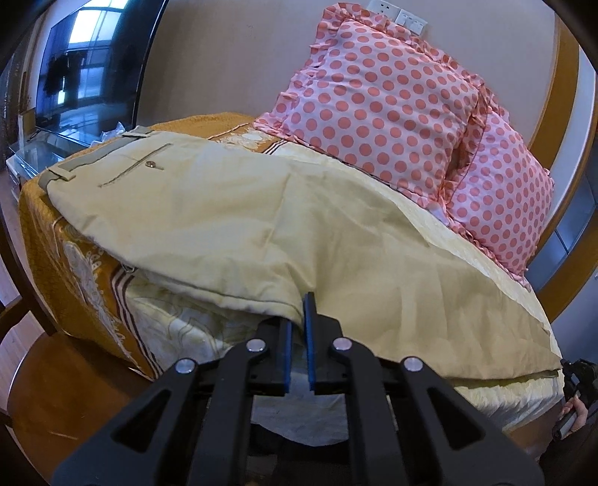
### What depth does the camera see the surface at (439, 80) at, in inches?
The depth is 15.0 in.

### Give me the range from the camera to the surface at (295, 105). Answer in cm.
That's 48.2 cm.

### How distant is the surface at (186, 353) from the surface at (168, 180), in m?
0.152 m or so.

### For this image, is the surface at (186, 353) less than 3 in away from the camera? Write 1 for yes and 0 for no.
0

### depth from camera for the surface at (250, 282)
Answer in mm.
I'd estimate 118 mm.

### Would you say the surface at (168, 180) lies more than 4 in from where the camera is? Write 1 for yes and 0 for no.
1

